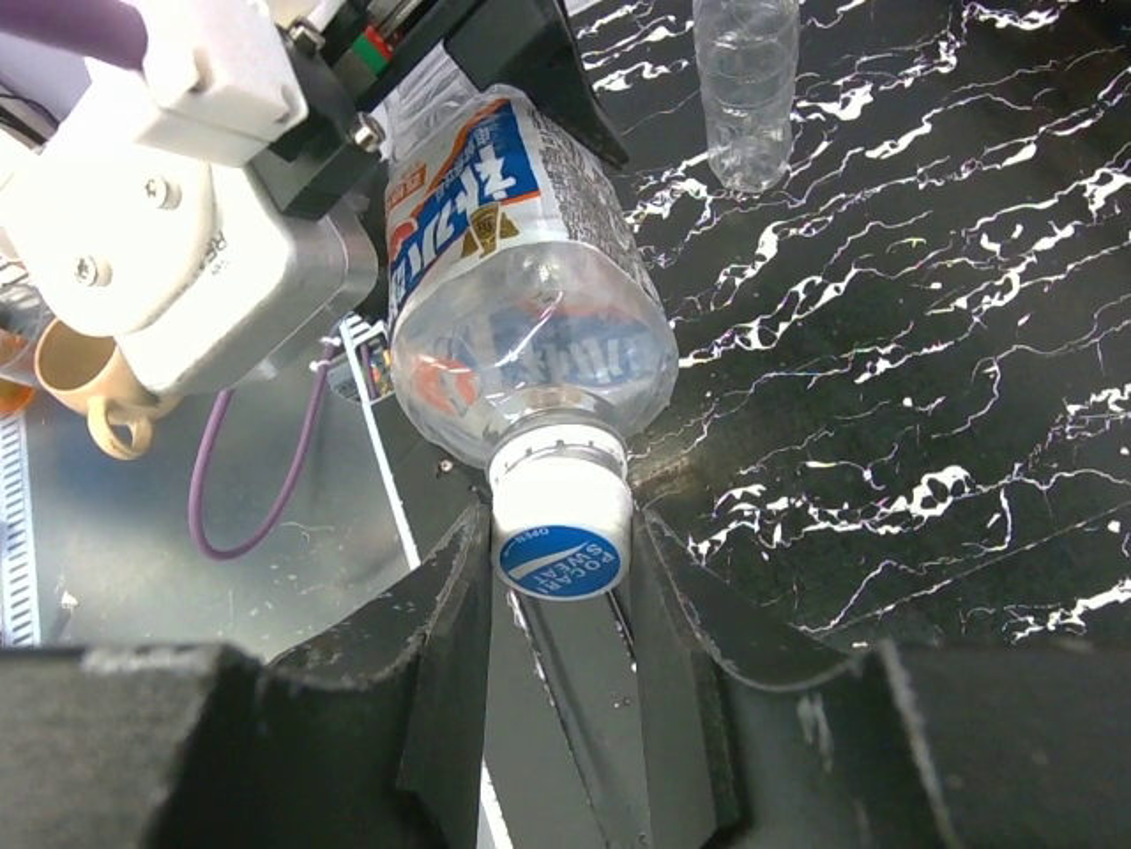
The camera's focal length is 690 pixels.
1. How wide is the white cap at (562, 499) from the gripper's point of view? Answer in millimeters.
That'd be about 27 millimeters.
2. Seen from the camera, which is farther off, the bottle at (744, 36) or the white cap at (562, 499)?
The bottle is deeper.
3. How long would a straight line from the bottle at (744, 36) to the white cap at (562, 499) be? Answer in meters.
Estimated: 0.389 meters.
